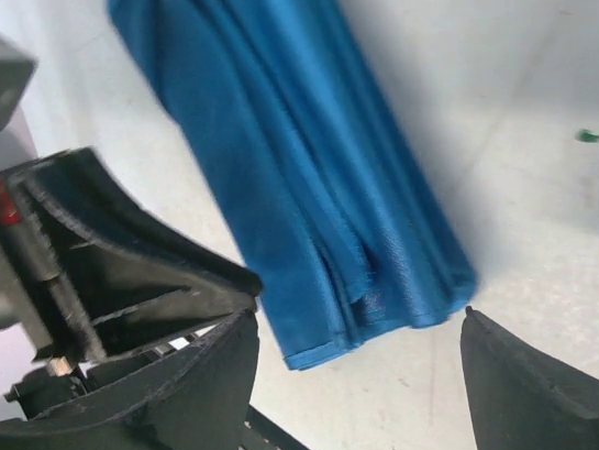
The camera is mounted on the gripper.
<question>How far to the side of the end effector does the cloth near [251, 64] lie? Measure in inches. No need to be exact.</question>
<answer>2 inches to the left, approximately.</answer>
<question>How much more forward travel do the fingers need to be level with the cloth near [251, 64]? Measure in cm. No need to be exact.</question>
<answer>Looks like 16 centimeters.</answer>
